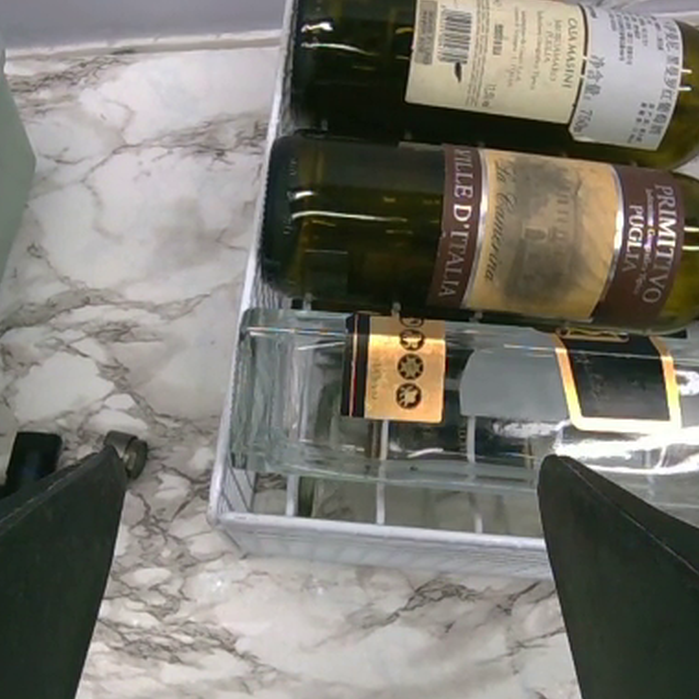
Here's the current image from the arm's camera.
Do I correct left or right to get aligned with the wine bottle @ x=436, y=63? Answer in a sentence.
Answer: The wine bottle @ x=436, y=63 is positioned to the gripper's right.
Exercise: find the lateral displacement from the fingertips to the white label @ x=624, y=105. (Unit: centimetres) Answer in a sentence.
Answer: Relative to the jaws, the side-to-side position of the white label @ x=624, y=105 is 12.7 centimeters right.
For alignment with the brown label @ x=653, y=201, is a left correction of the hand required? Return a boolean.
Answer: False
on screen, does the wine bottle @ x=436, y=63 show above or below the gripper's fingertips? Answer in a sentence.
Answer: The wine bottle @ x=436, y=63 appears above the gripper's fingertips in the picture.
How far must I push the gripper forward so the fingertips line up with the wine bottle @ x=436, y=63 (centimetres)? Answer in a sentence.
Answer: In the pointing direction, the distance still to close between the jaws and the wine bottle @ x=436, y=63 is 23.1 centimeters.
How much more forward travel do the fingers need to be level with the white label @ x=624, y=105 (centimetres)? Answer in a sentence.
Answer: To be level with the white label @ x=624, y=105, the gripper must still advance 22.6 centimeters.
